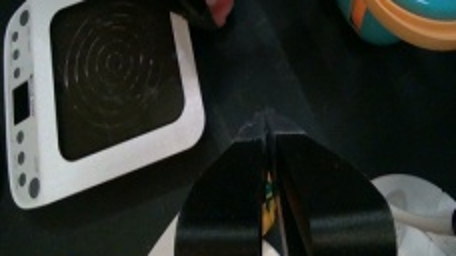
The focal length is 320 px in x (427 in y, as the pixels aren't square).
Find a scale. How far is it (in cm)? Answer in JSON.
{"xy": [101, 83], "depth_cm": 28.0}
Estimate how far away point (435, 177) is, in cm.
27.1
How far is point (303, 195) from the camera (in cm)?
8.2
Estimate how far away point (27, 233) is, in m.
0.271
